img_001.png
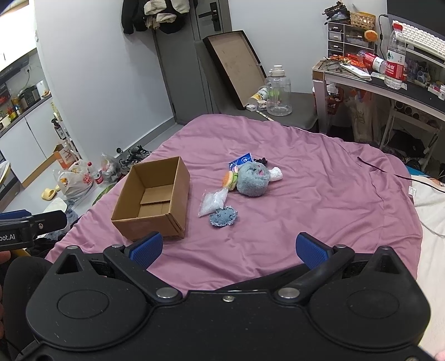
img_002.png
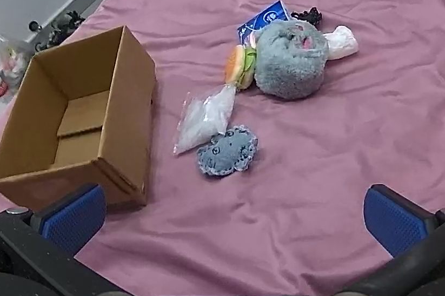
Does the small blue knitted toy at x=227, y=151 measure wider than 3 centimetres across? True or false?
True
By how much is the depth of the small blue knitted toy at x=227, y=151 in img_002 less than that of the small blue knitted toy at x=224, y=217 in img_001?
6.8 centimetres
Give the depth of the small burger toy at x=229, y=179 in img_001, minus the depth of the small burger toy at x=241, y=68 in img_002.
7.8 centimetres
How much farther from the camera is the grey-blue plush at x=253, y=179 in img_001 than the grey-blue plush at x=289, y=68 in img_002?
8.2 centimetres
